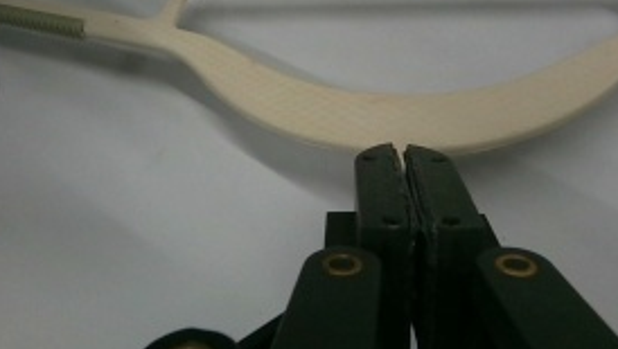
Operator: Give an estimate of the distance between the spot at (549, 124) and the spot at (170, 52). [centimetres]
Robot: Around 10.4 centimetres.
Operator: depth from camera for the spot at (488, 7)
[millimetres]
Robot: Estimated at 148 millimetres.
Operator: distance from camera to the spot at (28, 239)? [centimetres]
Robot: Looks like 15.1 centimetres.
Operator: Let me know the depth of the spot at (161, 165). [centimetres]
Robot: That's 15.1 centimetres.
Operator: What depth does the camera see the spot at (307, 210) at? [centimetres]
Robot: It's roughly 13.6 centimetres from the lens.
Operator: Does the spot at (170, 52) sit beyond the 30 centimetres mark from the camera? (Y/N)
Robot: N
